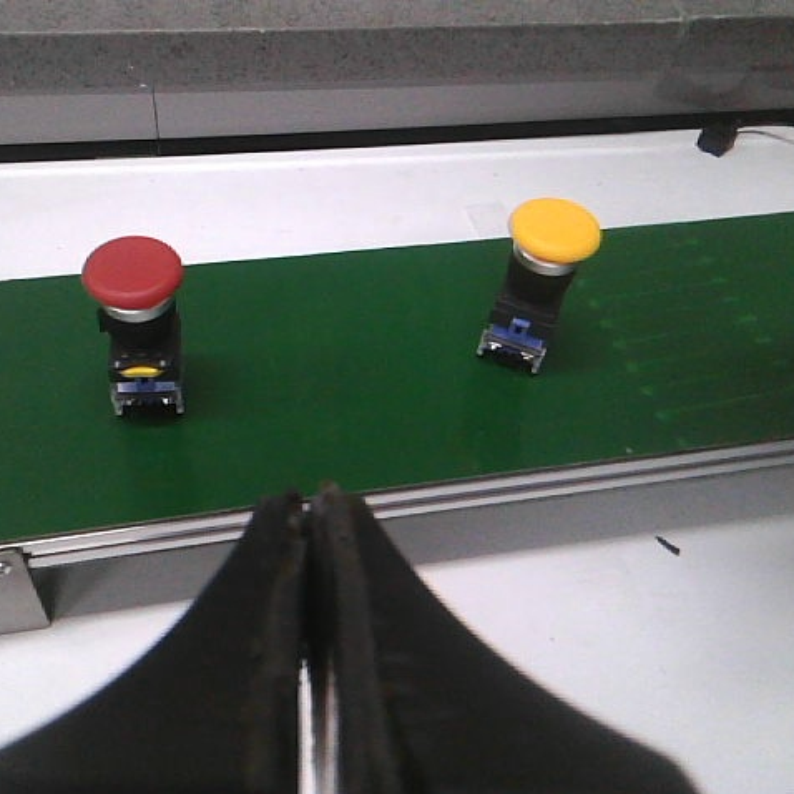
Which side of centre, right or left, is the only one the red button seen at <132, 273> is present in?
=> left
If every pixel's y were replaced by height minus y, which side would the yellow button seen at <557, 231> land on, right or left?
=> right
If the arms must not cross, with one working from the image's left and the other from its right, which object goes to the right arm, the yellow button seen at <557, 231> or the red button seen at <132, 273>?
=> the yellow button
